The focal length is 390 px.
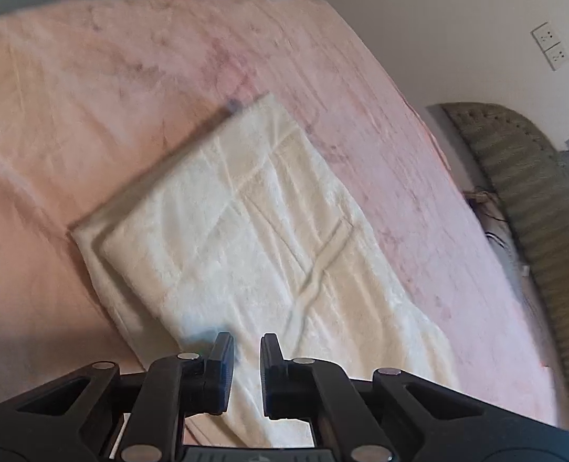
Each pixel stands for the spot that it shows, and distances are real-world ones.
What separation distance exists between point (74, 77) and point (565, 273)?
191.1 centimetres

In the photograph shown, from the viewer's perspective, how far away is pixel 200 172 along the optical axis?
201 mm

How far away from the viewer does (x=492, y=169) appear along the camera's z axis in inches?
55.45

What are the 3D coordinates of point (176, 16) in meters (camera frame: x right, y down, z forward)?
(-0.086, -0.179, 0.281)

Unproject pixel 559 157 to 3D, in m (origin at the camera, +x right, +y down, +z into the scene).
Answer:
(1.108, -0.309, 1.273)

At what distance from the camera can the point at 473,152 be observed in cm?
143.3

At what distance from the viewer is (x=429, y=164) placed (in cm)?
67.2

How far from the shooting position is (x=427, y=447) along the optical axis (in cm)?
6.1

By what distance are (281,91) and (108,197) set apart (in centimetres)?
22.8

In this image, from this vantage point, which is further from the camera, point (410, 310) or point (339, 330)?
point (410, 310)

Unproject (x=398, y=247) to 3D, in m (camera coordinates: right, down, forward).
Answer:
(0.128, 0.017, 0.430)

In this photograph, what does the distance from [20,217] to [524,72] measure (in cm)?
161.2

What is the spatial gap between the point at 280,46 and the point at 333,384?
1.281ft

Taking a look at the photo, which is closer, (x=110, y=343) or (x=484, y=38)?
(x=110, y=343)

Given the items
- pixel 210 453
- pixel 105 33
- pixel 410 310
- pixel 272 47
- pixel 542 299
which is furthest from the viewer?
pixel 542 299

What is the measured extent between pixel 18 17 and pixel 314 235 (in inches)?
9.87

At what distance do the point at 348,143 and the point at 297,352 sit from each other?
0.922 feet

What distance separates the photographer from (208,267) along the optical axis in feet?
0.603

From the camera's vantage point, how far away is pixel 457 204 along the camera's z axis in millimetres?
725

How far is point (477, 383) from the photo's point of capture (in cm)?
49.1

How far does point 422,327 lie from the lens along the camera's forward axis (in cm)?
35.6

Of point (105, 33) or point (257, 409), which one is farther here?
point (105, 33)

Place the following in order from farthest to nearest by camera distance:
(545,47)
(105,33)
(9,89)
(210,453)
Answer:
(545,47)
(105,33)
(9,89)
(210,453)
